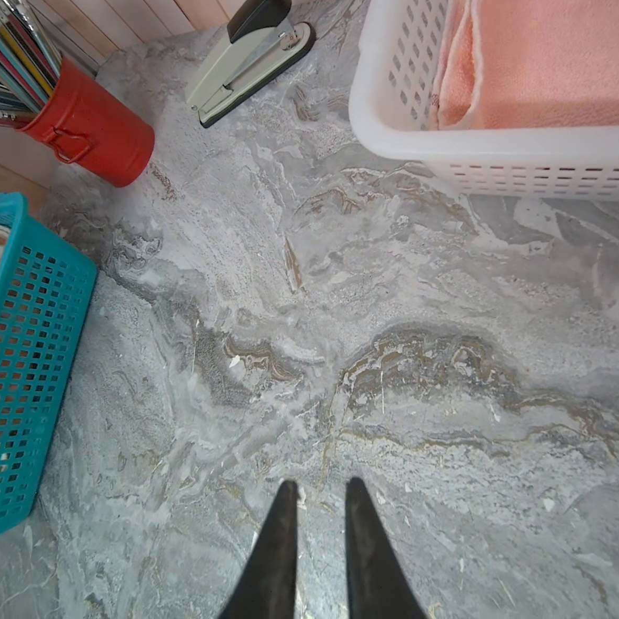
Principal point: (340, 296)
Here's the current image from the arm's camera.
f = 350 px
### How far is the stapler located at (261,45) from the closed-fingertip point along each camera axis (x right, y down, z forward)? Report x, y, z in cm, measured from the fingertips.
[-6.0, -29.5, 27.3]

